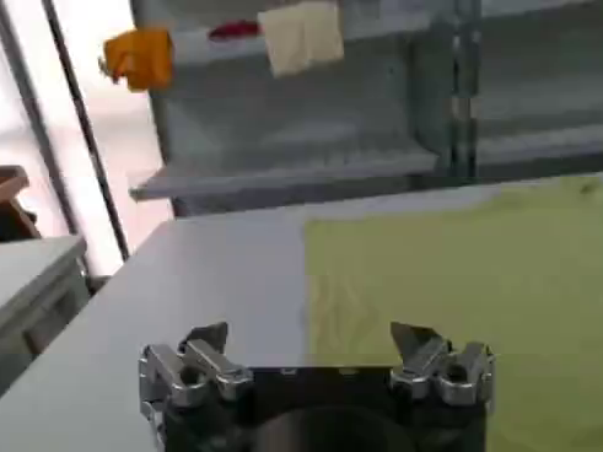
(1) Estimate the distance that separates the surface at (338, 92) and the shirt at pixel (506, 283). Round it.
Solution: In the real scene, the surface at (338, 92) and the shirt at pixel (506, 283) are separated by 112 centimetres, point to point.
(2) Depth to the shirt at pixel (506, 283), please. Round it.
Solution: The shirt at pixel (506, 283) sits 42 centimetres from the camera.
(3) Which one is farther, camera-wise: the surface at (144, 425) or the surface at (345, 49)?
Solution: Of the surface at (144, 425) and the surface at (345, 49), the more remote from the camera is the surface at (345, 49).
(4) How far away from the viewer does the surface at (241, 163) sit? Round it.
Solution: Relative to the camera, the surface at (241, 163) sits at a depth of 130 centimetres.
